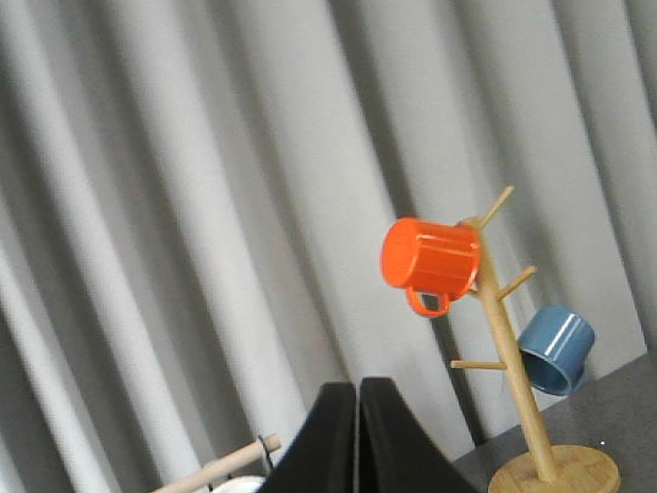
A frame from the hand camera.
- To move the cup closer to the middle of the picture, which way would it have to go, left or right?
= left
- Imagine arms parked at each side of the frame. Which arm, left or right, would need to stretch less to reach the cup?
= right
